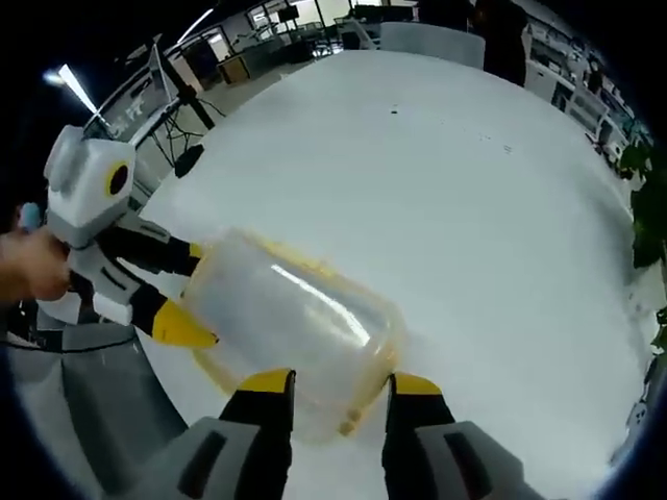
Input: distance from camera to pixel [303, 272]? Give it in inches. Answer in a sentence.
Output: In this image, the depth of pixel [303, 272] is roughly 8.5 inches.
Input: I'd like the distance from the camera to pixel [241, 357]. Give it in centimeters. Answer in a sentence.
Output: The distance between the lens and pixel [241, 357] is 19.8 centimeters.
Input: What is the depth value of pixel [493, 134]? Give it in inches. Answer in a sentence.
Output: From where the picture was taken, pixel [493, 134] is about 10.1 inches away.
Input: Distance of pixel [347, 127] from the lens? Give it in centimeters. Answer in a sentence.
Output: In this image, the depth of pixel [347, 127] is roughly 32.0 centimeters.
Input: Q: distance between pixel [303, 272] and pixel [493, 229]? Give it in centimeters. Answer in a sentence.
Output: The distance from pixel [303, 272] to pixel [493, 229] is 21.9 centimeters.
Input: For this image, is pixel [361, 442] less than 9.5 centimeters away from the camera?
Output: no
